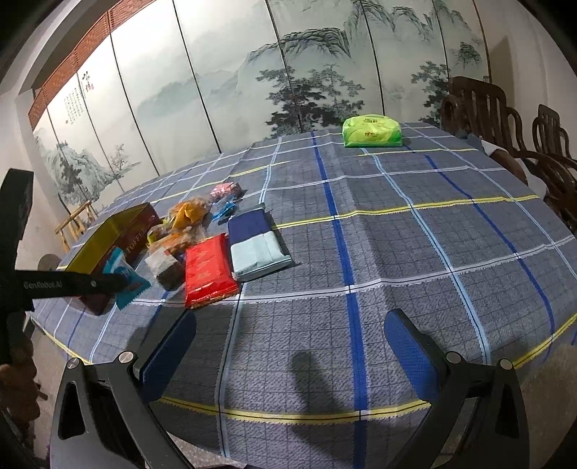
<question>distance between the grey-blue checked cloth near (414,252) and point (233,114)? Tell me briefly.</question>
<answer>Straight line: 1197 millimetres.</answer>
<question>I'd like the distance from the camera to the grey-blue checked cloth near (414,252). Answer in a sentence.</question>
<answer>I'd estimate 198 millimetres.</answer>
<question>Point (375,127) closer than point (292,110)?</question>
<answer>yep</answer>
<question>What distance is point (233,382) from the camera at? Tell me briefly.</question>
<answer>Around 143 millimetres.</answer>
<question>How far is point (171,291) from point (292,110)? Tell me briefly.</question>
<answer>roughly 1108 millimetres</answer>
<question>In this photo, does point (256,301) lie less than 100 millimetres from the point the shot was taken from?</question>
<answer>nope</answer>
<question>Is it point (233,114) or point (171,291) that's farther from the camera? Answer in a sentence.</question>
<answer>I'd go with point (233,114).</answer>
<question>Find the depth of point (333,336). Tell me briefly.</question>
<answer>Roughly 158 millimetres from the viewpoint.</answer>
